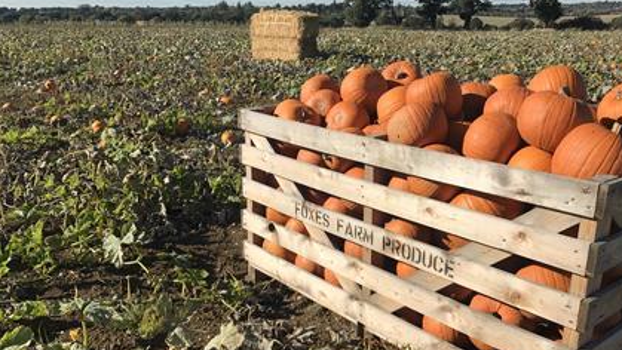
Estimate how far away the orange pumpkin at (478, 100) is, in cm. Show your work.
Endpoints: (471, 80), (471, 120)
Actual span ≈ 28.2 cm
Span in the image = 120 - 80 = 40 px
Focal length ≈ 640 px
Depth = focal length * actual span / span in the image = 640 * 28.2 / 40 = 451.2 cm
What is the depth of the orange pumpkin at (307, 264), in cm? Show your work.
Endpoints: (294, 259), (321, 272)
Actual span ≈ 22.0 cm
Span in the image = sqrt((321 - 294)^2 + (272 - 259)^2) = 30 px
Depth = focal length * actual span / span in the image = 640 * 22.0 / 30 = 469.3 cm
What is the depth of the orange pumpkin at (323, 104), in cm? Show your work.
Endpoints: (332, 89), (313, 110)
Actual span ≈ 22.0 cm
Span in the image = sqrt((332 - 313)^2 + (110 - 89)^2) = 28 px
Depth = focal length * actual span / span in the image = 640 * 22.0 / 28 = 502.9 cm
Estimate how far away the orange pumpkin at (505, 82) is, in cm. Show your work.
Endpoints: (488, 83), (521, 79)
Actual span ≈ 23.4 cm
Span in the image = sqrt((521 - 488)^2 + (83 - 79)^2) = 33 px
Depth = focal length * actual span / span in the image = 640 * 23.4 / 33 = 453.8 cm
